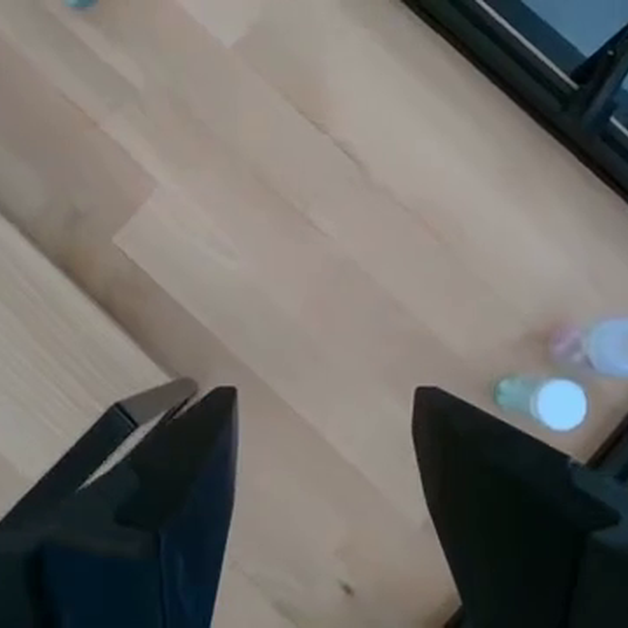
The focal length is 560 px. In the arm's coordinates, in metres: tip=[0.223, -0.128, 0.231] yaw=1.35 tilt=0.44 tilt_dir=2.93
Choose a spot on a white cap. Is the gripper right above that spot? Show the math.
White cap: pixel (559, 402)
Where the gripper would land: (289, 373)
Error right in the picture ≈ 0.138 m
Error up in the picture ≈ -0.013 m
Picture right, in the arm's axes = (cos(yaw), sin(yaw)) = (cos(1.35), sin(1.35)) = (0.219, 0.976)
Picture up, in the arm's axes = (-sin(yaw), cos(yaw)) = (-0.976, 0.219)
Move = error right × picture right + error up × picture up = 0.138 × (0.219, 0.976) + (-0.013) × (-0.976, 0.219) = (0.043, 0.132) m
Target = tip + move = (0.223, -0.128) + (0.043, 0.132) = (0.266, 0.004) m
Length of the move = √(0.043² + 0.132²) = 0.139 m
Lined up (within 0.02 m)? 0.139 ≥ 0.02, so no
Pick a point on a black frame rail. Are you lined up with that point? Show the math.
Black frame rail: pixel (567, 102)
Where the gripper would land: (289, 373)
Error right in the picture ≈ 0.170 m
Error up in the picture ≈ 0.165 m
Picture right, in the arm's axes = (cos(yaw), sin(yaw)) = (cos(1.35), sin(1.35)) = (0.219, 0.976)
Picture up, in the arm's axes = (-sin(yaw), cos(yaw)) = (-0.976, 0.219)
Move = error right × picture right + error up × picture up = 0.170 × (0.219, 0.976) + 0.165 × (-0.976, 0.219) = (-0.124, 0.202) m
Target = tip + move = (0.223, -0.128) + (-0.124, 0.202) = (0.099, 0.074) m
Length of the move = √((-0.124)² + 0.202²) = 0.237 m
Lined up (within 0.02 m)? 0.237 ≥ 0.02, so no
